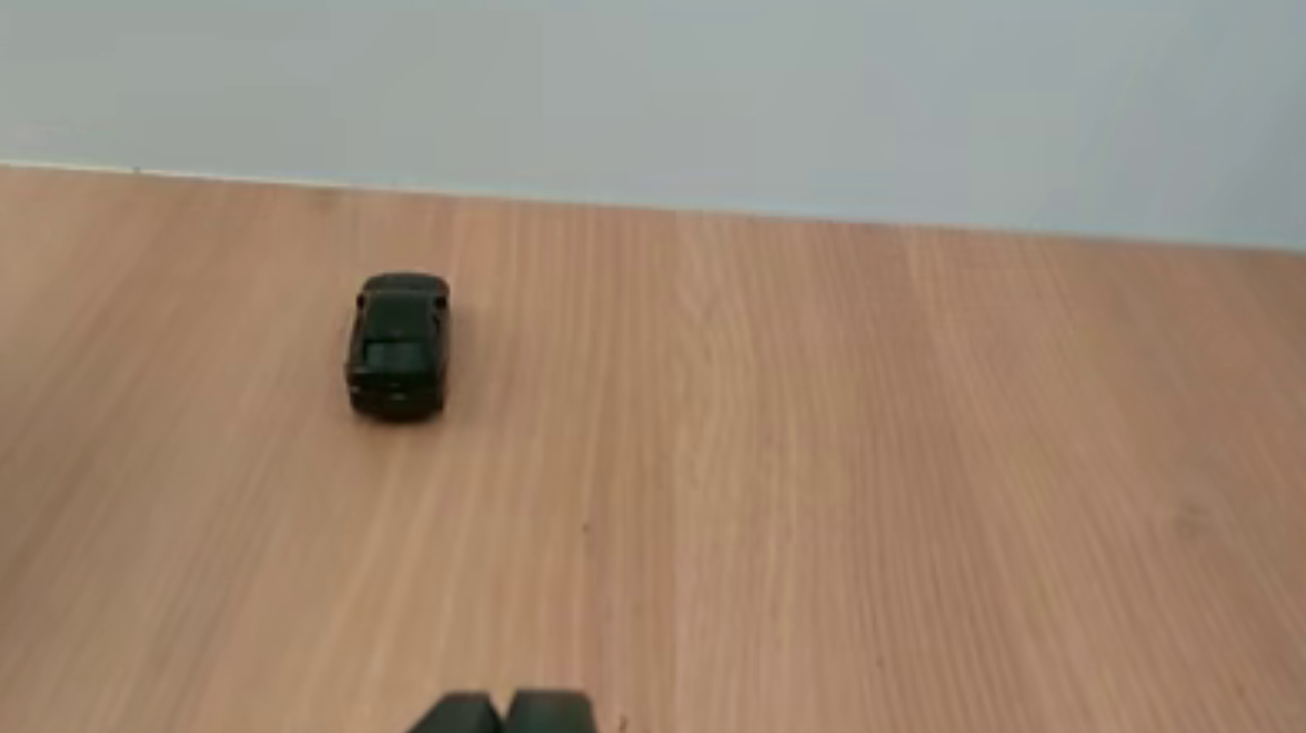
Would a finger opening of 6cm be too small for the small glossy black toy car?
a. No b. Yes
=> a. No
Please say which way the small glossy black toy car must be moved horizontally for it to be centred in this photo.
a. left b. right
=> b. right
